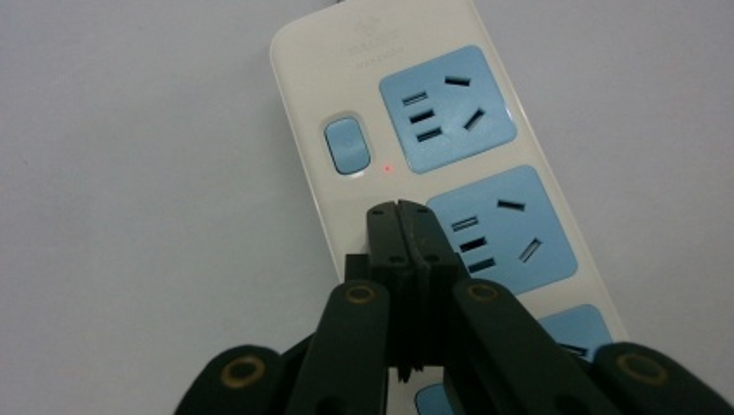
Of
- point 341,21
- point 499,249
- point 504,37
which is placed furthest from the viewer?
point 504,37

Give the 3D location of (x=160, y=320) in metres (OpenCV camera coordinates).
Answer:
(-0.081, 0.044, 0.147)

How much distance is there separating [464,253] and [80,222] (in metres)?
0.159

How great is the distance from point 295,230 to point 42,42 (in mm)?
158

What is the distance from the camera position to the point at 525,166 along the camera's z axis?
11.1 centimetres

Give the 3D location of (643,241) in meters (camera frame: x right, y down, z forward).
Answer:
(0.098, 0.012, 0.132)

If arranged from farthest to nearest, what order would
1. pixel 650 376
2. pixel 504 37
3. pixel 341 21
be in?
1. pixel 504 37
2. pixel 341 21
3. pixel 650 376

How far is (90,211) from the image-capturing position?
0.522 feet

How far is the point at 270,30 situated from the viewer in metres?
0.165

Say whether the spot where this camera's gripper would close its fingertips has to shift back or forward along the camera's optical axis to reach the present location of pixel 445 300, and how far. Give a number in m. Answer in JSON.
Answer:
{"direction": "back", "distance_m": 0.039}

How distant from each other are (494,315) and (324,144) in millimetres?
78

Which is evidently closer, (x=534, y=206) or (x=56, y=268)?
(x=534, y=206)

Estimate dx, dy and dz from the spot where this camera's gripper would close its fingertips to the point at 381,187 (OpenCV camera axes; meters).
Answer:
(-0.005, -0.014, 0.002)

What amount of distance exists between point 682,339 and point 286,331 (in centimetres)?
13.7

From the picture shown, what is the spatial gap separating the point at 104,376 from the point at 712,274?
225mm

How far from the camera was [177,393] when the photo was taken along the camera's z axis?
0.141 m

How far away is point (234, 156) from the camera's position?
0.156 meters

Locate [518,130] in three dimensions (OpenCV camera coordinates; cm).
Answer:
(4.6, -2.3, 11.3)

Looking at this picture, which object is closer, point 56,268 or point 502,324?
point 502,324

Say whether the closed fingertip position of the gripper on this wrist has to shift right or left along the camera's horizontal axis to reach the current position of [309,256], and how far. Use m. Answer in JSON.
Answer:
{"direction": "left", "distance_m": 0.032}

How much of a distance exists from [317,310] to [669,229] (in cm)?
12.9

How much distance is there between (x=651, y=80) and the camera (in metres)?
0.141

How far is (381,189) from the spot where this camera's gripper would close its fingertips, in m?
0.014

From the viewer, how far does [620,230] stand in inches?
5.25

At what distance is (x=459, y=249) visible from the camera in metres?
0.109

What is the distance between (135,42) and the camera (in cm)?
17.2

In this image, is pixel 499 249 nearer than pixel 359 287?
No
